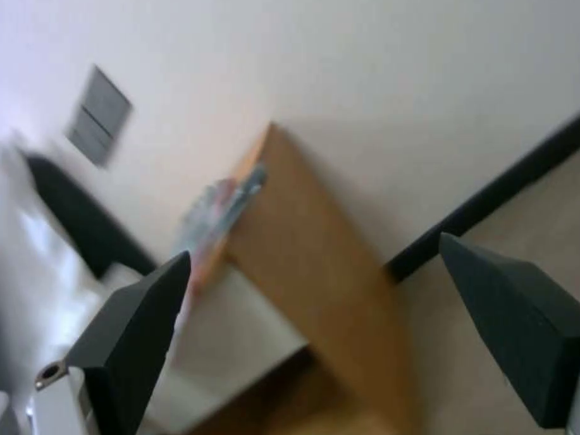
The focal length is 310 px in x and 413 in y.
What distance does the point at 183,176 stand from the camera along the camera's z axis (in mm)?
725

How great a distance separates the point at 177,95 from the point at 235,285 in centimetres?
39.4

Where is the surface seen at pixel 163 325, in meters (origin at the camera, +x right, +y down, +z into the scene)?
(-0.041, 0.026, 0.101)

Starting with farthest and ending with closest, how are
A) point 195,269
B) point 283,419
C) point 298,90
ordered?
point 283,419
point 298,90
point 195,269

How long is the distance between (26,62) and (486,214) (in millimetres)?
1015

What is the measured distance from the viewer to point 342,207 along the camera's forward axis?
698 millimetres

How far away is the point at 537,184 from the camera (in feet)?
1.963

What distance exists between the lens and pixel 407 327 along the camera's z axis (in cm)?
67.1

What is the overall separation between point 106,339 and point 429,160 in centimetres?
65.2

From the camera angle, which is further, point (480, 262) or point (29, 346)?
point (29, 346)

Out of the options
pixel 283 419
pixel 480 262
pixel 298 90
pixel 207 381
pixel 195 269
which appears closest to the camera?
pixel 480 262

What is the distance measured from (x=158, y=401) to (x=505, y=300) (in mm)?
593

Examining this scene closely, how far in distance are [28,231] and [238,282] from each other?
0.597 metres

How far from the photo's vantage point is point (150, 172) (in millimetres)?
733

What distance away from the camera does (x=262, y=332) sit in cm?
43.0

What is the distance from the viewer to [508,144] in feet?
1.935

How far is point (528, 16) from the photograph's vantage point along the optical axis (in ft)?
1.642

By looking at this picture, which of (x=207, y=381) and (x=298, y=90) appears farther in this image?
(x=298, y=90)

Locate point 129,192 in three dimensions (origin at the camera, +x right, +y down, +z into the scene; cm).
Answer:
(-39.9, -4.7, 76.8)

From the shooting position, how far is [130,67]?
634mm

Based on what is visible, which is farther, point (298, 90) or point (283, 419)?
point (283, 419)

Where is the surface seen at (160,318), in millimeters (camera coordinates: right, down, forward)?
(-41, 24, 99)

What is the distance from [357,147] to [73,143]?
66.2cm
